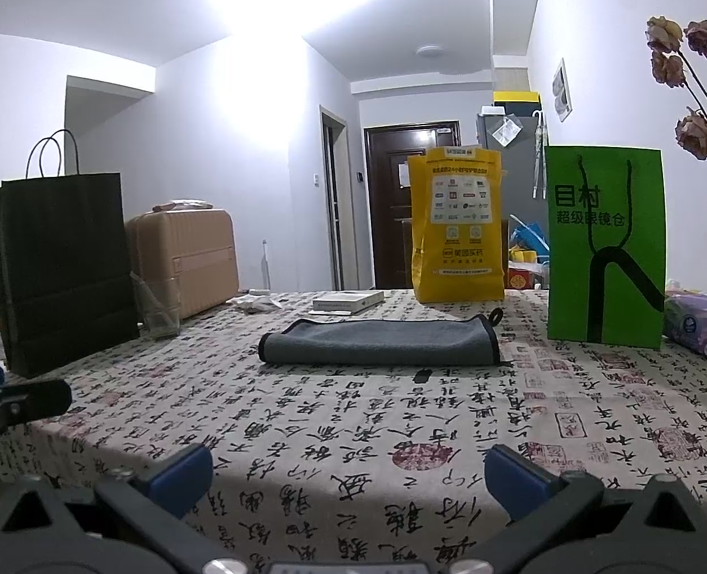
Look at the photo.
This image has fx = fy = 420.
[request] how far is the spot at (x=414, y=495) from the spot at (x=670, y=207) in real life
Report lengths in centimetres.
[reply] 125.8 cm
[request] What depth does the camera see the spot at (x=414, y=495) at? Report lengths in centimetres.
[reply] 23.3 cm
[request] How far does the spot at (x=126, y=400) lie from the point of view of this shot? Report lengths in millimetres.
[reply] 415 mm
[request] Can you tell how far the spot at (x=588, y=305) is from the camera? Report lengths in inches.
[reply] 19.8 in
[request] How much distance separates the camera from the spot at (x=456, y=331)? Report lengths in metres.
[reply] 0.545 m
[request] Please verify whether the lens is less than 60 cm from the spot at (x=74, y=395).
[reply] yep
